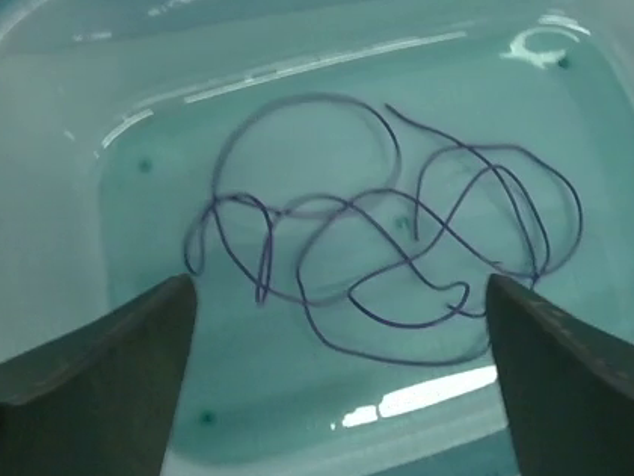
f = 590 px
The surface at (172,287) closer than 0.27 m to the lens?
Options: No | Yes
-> Yes
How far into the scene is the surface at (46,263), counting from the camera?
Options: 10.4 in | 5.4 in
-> 10.4 in
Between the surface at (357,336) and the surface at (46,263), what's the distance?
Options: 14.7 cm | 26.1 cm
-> 14.7 cm
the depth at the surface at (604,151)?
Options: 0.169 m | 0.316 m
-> 0.316 m
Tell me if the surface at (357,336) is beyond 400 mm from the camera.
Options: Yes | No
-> No
